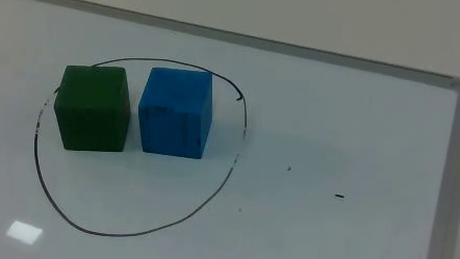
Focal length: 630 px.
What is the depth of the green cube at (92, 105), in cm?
50.1
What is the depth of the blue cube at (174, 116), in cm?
49.5
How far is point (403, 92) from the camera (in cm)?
55.3
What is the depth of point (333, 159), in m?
0.501
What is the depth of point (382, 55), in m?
0.594
